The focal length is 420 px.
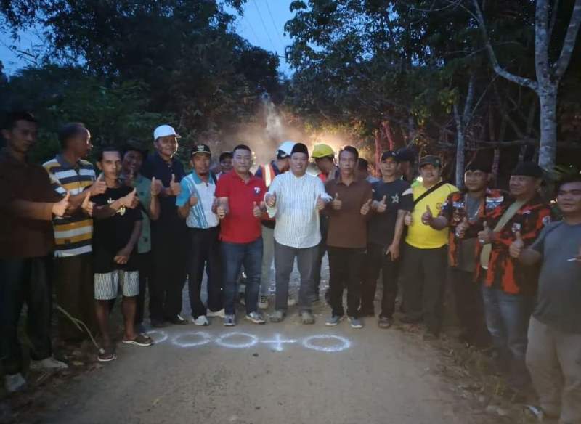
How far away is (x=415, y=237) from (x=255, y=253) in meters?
1.89

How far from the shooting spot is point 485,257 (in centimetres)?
400

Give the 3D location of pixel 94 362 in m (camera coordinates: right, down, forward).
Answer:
(-1.85, 1.43, 4.01)

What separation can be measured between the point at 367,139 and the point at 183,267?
17.4 metres

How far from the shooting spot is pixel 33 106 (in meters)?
6.79

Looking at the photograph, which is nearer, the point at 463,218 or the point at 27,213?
the point at 27,213

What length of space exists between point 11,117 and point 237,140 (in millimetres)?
19191

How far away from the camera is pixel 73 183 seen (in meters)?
4.09

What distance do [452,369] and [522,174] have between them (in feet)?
6.33

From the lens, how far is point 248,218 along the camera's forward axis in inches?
197

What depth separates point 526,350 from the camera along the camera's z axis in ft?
11.7

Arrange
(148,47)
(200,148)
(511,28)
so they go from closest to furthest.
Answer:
1. (200,148)
2. (511,28)
3. (148,47)

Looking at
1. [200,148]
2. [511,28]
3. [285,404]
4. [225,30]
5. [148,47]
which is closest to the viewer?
[285,404]

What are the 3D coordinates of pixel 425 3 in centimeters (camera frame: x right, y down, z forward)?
(266, -412, 837)

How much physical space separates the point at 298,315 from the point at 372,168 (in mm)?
14503

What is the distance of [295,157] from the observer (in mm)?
5031

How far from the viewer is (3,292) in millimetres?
3443

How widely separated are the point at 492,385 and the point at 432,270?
1367 mm

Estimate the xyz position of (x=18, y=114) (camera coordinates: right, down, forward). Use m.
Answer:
(-2.26, -0.81, 3.53)

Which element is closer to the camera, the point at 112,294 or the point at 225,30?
the point at 112,294

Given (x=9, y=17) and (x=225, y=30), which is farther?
(x=225, y=30)

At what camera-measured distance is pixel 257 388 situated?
142 inches

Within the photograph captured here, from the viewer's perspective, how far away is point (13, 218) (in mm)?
3453
